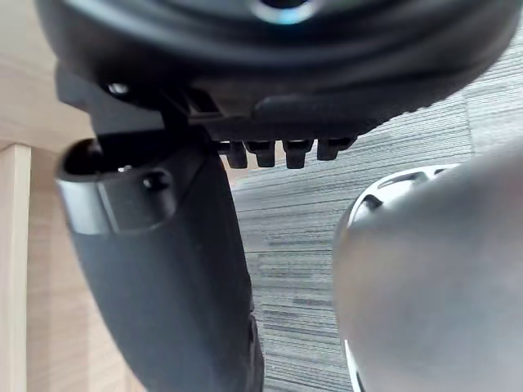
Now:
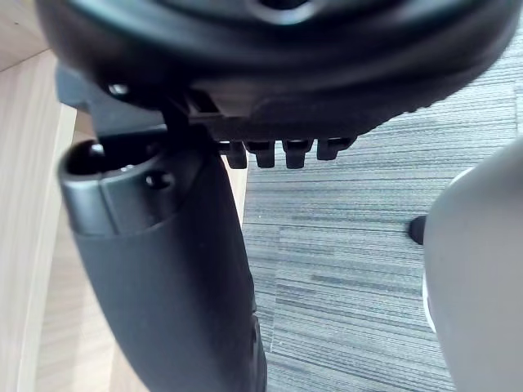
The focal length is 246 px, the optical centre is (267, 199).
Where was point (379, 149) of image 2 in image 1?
[340, 170]
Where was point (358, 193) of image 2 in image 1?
[326, 215]
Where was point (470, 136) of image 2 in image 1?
[425, 148]
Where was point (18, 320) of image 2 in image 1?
out of view
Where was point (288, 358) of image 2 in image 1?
[282, 381]
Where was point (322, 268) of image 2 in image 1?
[302, 291]
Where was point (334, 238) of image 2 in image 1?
[310, 261]
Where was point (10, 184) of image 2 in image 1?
out of view
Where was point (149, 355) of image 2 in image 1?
on the gripper
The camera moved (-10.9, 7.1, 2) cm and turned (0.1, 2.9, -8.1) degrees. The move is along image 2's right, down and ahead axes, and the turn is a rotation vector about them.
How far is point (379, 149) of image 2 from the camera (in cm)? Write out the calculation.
Match in image 1: (340, 170)
Lens distortion: small
Without the rotation = (340, 170) rotated by (-0.1, -2.9, 8.1) degrees = (330, 180)
Shift in x = 330 − 379 = -49 px
Pixels from centre = 330 − 267 = 63 px
Depth = (focal length × move right − pixels from centre × move ahead) ÷ shift = (246 × (-10.9) − 63 × 2) ÷ (-49) = (-2681.4 − 126) ÷ (-49) = -2807.4 ÷ (-49) = 57.3 cm
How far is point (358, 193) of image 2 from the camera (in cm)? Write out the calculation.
Match in image 1: (326, 215)
Lens distortion: small
Without the rotation = (326, 215) rotated by (-0.1, -2.9, 8.1) degrees = (310, 222)
Shift in x = 310 − 358 = -48 px
Pixels from centre = 310 − 267 = 43 px
Depth = (focal length × move right − pixels from centre × move ahead) ÷ shift = (246 × (-10.9) − 43 × 2) ÷ (-48) = (-2681.4 − 86) ÷ (-48) = -2767.4 ÷ (-48) = 57.7 cm
